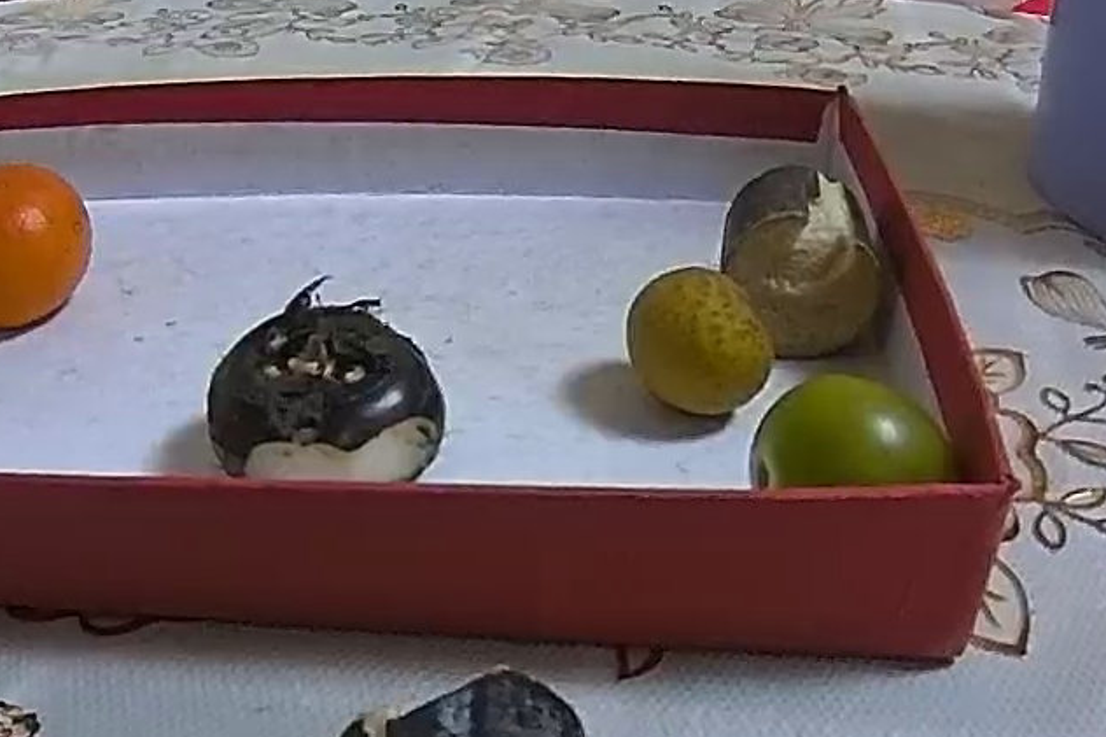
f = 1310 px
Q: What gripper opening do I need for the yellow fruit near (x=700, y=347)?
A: Approx. 2.6 cm
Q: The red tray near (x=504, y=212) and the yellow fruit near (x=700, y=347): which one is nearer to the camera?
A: The yellow fruit
